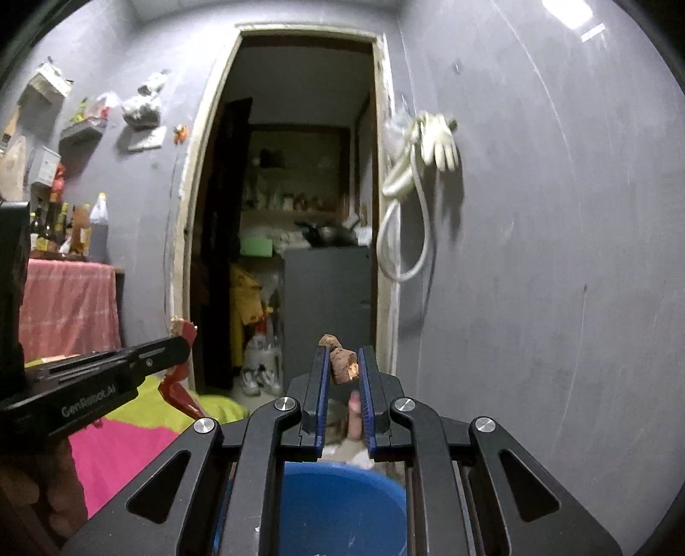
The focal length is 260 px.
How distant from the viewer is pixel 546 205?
354 mm

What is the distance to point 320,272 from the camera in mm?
1188

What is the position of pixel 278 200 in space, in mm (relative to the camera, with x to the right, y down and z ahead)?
(-495, -686, 2029)

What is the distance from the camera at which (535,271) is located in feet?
1.292

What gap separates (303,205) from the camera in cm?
206.7

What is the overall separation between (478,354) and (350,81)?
1.797 meters

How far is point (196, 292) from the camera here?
86.6cm

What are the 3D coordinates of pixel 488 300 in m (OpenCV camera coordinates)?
(0.342, 0.035, 0.538)

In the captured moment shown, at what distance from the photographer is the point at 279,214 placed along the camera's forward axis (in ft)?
6.645

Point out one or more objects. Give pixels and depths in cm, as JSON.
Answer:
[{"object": "brown scrap", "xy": [342, 364], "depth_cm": 12.5}, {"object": "blue bucket", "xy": [342, 491], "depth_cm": 33.2}]

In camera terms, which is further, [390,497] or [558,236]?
[558,236]

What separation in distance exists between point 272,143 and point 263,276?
118.7 centimetres

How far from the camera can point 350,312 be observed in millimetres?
1223

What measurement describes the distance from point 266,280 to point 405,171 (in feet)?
4.632

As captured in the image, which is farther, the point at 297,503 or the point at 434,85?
the point at 434,85

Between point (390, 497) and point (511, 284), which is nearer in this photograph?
point (390, 497)

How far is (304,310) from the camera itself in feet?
3.843

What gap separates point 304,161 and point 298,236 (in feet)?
2.204
